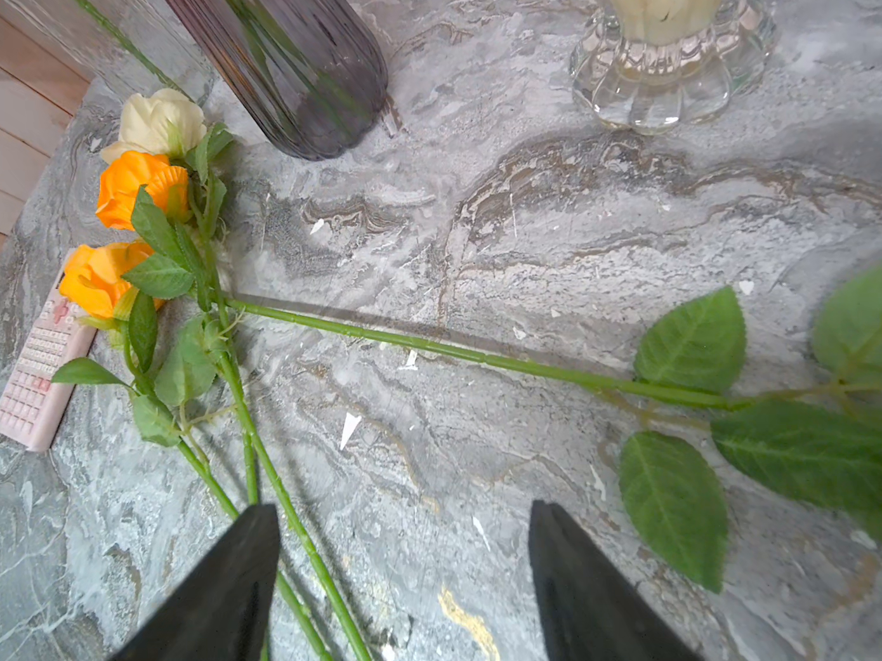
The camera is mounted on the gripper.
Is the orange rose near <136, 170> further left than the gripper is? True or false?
true
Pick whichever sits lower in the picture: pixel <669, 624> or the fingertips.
Pixel <669, 624> is lower in the picture.
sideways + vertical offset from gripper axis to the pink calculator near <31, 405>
It's 31.4 cm left and 15.5 cm down in the gripper's frame.
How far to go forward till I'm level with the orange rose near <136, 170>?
25.4 cm.
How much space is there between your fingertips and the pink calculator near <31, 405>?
It's 40.8 cm.
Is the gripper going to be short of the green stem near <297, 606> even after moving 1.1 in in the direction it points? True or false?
true
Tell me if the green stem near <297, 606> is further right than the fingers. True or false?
false
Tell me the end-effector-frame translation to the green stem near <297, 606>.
In the gripper frame, the offset from the fingertips to the green stem near <297, 606> is 5.4 cm left, 13.8 cm down and 5.8 cm forward.
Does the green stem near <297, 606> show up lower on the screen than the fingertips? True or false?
True.
